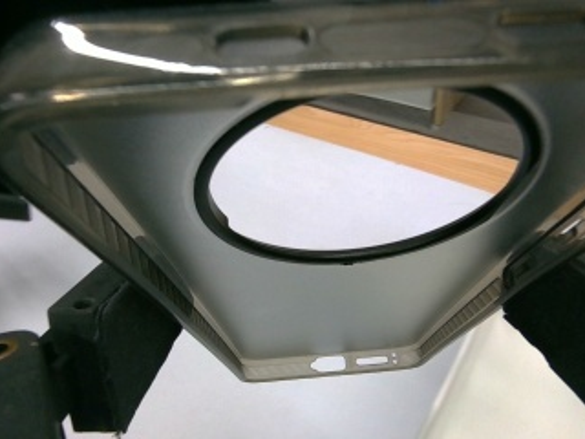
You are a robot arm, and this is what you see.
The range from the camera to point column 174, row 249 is 69 mm.
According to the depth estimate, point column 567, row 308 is 74 mm from the camera.
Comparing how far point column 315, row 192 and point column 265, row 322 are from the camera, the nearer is point column 265, row 322.
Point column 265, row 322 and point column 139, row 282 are 43 mm apart.
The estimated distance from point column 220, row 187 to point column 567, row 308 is 444 mm.
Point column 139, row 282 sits 69 mm from the camera.
